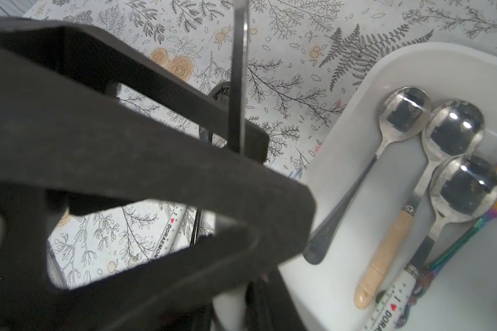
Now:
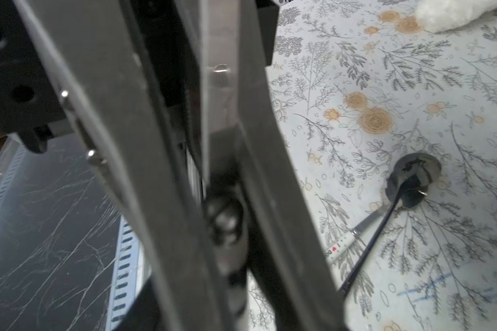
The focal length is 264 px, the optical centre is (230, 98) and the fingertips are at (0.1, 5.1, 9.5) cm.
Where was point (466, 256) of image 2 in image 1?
[271, 156]
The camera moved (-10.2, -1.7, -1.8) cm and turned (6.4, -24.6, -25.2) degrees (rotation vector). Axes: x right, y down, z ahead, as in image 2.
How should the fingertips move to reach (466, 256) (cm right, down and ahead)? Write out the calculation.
Match in image 1: (271, 156)
Lens distortion: small
With the camera's turn undone = (271, 156) rotated by (-6.4, 24.6, 25.2) degrees = (359, 241)
Parallax in x = 359 - 466 = -107 px
Pixels from centre = 359 - 230 = 129 px
Depth = (focal length × move right - pixels from centre × move ahead) / parallax = (264 × (-10.2) - 129 × (-1.8)) / (-107) = (-2692.8 - (-232.2)) / (-107) = -2460.6 / (-107) = 23.0 cm
Right of the camera ≈ 20.6 cm
Down from the camera ≈ 12.8 cm
Offset = (right, down, depth) - fingertips = (20.6, 12.8, 23.0) - (0.1, 5.1, 9.5) = (20.5, 7.7, 13.5) cm
Would the fingertips close on that exact spot? no
